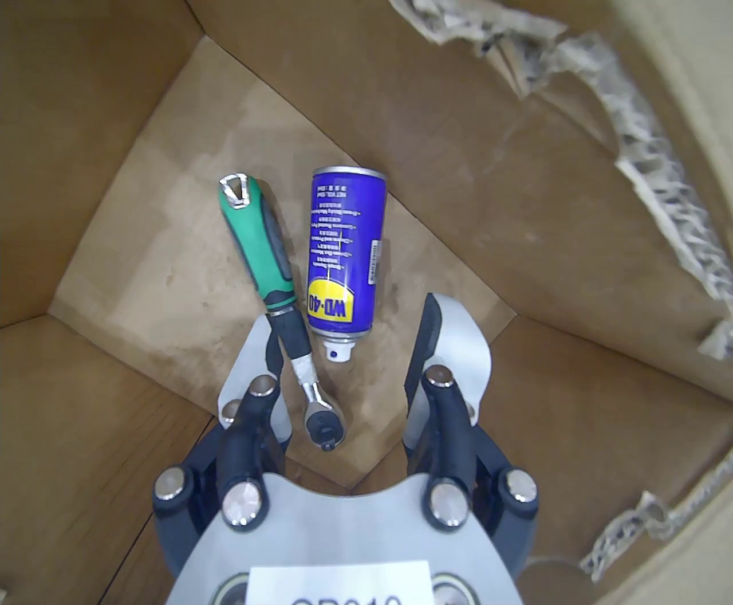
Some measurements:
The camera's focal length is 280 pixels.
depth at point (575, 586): 10.3 cm.
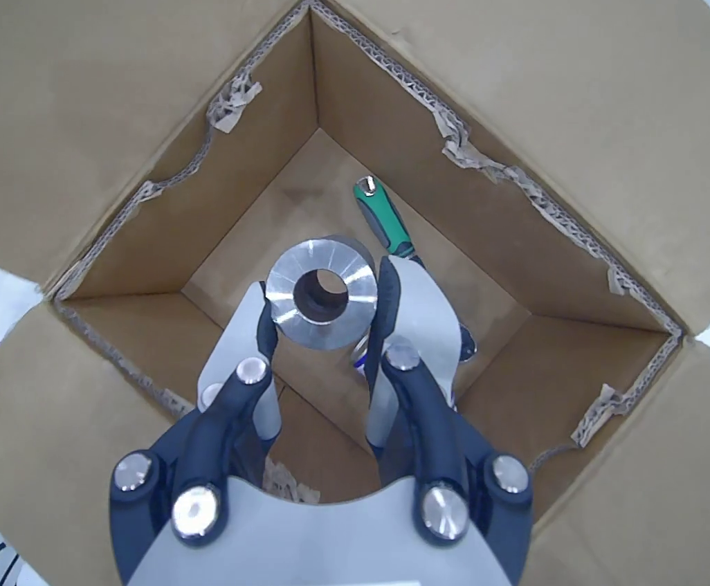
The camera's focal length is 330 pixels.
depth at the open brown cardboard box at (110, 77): 13.7 cm.
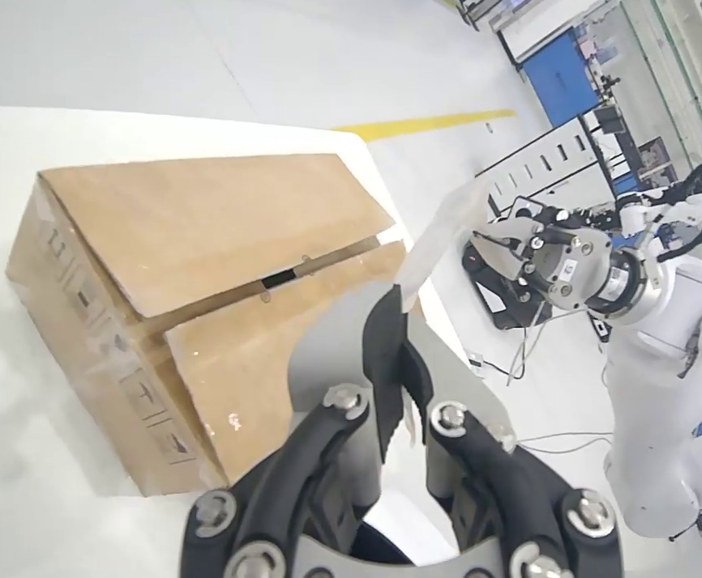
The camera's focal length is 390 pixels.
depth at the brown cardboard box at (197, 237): 30.1 cm.
